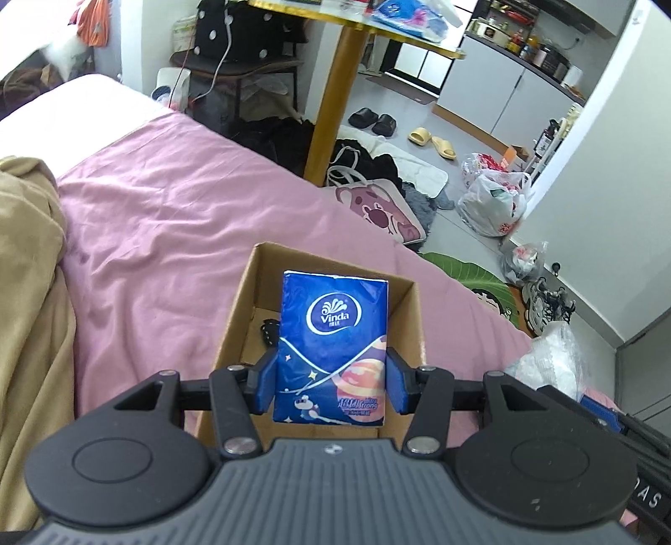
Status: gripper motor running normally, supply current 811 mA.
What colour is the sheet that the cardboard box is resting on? The sheet is pink.
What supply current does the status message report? 811 mA
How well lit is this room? Brightly and evenly lit
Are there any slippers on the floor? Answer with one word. Yes
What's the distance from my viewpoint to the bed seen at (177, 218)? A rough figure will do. Approximately 362 millimetres
